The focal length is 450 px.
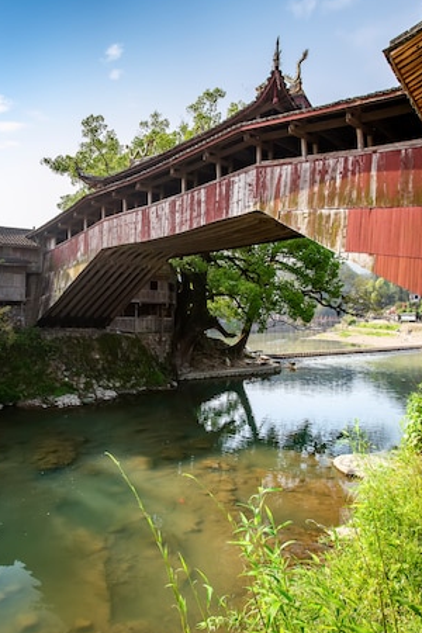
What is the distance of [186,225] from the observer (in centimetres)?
1102

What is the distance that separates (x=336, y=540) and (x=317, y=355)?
24760 mm

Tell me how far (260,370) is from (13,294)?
1159cm

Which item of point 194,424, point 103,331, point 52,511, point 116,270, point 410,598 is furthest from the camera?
point 103,331

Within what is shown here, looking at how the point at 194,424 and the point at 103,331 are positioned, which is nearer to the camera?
the point at 194,424

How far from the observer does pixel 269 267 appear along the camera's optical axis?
57.7ft

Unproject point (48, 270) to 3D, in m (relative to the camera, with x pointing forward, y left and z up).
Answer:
(17.19, 6.30, 1.79)

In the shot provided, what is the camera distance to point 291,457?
10.2m

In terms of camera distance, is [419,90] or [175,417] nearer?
[419,90]

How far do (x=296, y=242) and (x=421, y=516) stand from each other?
14.2 m

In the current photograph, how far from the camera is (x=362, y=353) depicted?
98.2 feet

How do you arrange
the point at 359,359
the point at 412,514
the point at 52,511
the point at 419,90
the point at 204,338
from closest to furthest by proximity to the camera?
1. the point at 412,514
2. the point at 419,90
3. the point at 52,511
4. the point at 204,338
5. the point at 359,359

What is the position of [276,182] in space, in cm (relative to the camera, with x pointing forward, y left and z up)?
(879, -127, 264)

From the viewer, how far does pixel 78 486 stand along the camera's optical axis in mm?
8321

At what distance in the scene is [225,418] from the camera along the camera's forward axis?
14002mm

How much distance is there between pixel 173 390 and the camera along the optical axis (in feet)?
58.4

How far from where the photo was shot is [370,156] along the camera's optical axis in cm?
750

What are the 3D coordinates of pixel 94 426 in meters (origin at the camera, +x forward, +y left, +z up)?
(12.15, 3.09, -2.90)

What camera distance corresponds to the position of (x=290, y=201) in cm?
859

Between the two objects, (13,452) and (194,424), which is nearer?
(13,452)

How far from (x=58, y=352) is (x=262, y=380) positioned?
8.89 metres

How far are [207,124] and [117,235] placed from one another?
1117cm

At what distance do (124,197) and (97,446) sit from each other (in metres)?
7.28
